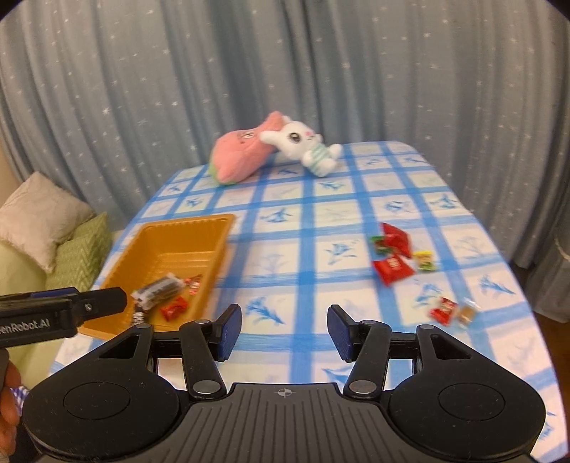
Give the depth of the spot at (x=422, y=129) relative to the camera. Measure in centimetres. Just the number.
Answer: 76.8
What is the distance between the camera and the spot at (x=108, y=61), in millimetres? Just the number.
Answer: 628
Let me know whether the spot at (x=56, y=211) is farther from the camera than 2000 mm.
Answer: no
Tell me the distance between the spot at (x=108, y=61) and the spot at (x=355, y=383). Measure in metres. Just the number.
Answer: 1.119
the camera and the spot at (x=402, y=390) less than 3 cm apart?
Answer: no
